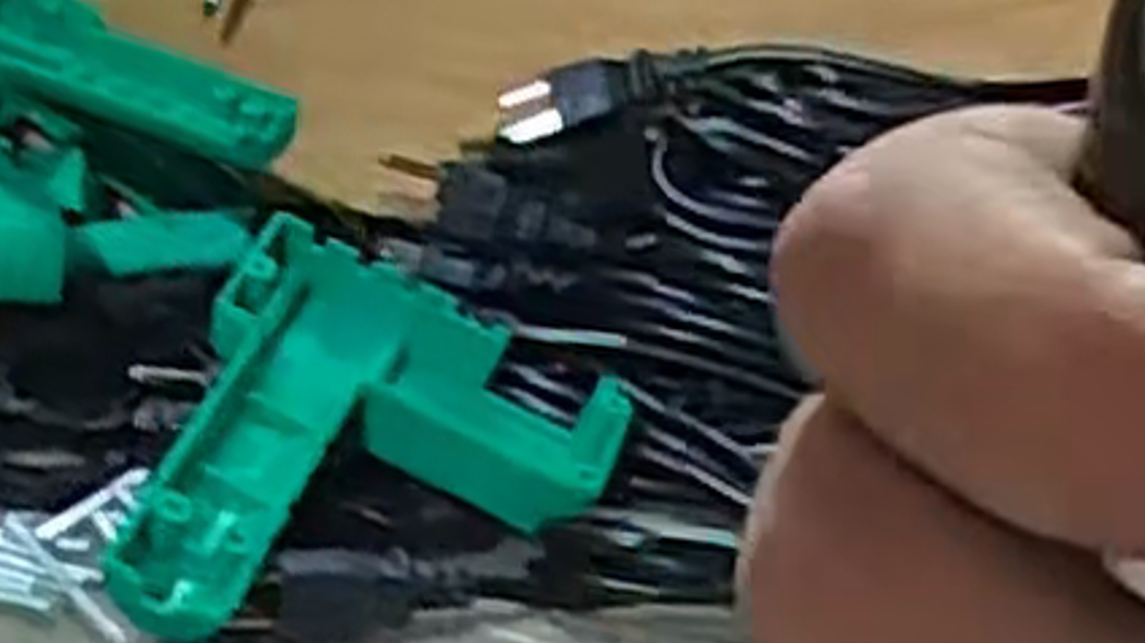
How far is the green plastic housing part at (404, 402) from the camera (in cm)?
53.6
